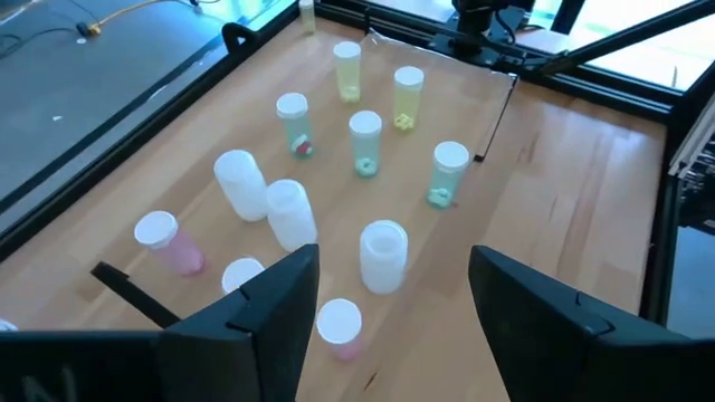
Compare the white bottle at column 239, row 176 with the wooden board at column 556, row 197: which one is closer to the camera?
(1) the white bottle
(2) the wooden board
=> 1
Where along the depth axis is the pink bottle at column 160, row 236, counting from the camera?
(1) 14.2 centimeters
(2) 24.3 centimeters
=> 2
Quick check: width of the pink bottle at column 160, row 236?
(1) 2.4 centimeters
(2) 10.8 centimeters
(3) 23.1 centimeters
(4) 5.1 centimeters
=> 1
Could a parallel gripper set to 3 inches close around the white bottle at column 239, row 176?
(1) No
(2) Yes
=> 2
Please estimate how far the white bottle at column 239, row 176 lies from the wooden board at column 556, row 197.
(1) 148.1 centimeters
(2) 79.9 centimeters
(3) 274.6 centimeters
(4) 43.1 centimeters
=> 4
